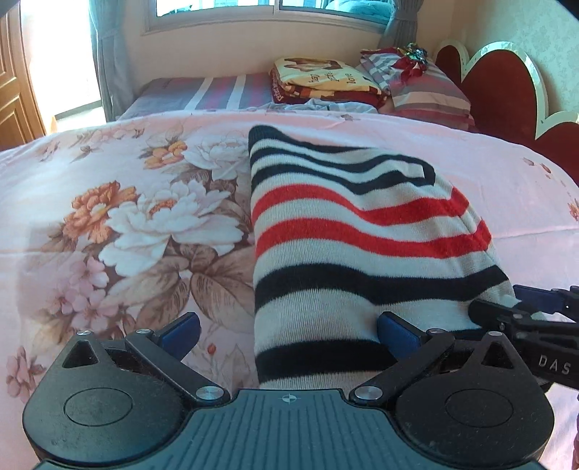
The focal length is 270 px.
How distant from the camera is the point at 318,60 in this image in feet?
4.39

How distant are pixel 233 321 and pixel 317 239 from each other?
0.08 m

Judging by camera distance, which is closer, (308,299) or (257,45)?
(308,299)

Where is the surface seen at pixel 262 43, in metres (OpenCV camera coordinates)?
(-0.169, -1.301, 1.327)

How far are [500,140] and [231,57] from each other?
1.59 m

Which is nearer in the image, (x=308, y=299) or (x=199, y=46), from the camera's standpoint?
(x=308, y=299)

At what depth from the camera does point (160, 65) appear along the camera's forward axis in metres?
1.32

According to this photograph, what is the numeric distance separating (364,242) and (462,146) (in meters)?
0.39

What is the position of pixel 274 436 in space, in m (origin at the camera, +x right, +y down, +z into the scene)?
(-0.003, 0.039, 0.047)

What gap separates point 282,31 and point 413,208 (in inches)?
67.88

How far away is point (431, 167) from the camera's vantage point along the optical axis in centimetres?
24.4

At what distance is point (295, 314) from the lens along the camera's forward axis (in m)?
0.13

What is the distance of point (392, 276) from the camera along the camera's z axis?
163 mm

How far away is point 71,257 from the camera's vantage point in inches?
8.10

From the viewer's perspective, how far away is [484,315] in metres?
0.14

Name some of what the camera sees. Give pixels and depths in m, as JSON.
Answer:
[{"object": "pink floral bedspread", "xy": [108, 224], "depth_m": 0.235}, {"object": "folded knit sweater", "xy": [354, 231], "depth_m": 0.177}]

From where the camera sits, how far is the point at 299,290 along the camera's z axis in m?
0.14
